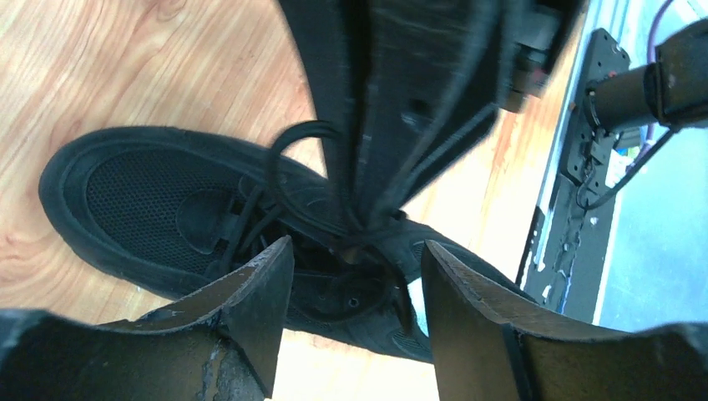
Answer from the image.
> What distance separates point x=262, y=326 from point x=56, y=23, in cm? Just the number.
22.5
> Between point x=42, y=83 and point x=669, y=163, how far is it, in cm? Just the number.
67.6
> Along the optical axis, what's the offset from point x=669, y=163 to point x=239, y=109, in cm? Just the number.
-25.0
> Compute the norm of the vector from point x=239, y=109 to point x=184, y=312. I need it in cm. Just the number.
19.8
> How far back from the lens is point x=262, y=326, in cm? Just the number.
10.1
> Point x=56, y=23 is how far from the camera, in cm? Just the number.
20.4
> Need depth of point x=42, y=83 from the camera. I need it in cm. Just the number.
20.0
